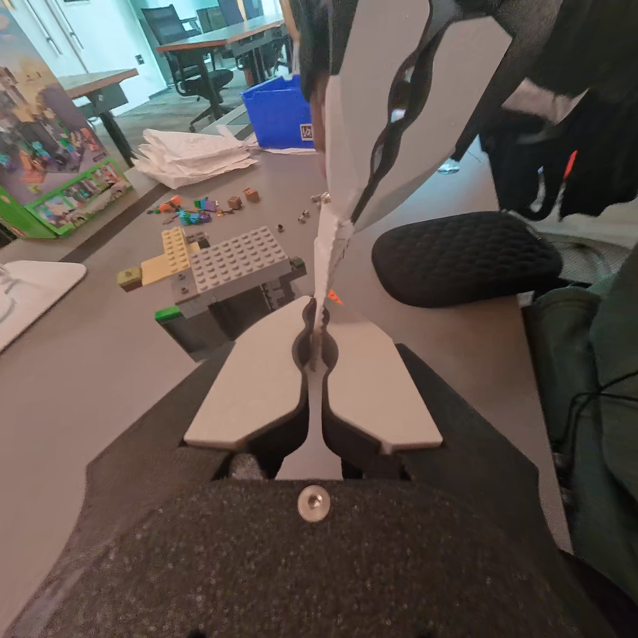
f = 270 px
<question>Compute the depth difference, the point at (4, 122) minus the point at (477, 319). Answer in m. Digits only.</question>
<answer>0.122</answer>
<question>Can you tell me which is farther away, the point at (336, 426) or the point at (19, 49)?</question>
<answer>point at (19, 49)</answer>
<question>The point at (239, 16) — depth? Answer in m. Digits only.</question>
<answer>3.485</answer>
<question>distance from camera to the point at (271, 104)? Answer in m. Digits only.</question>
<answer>0.548</answer>
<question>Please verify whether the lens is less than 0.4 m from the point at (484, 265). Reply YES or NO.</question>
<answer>YES</answer>
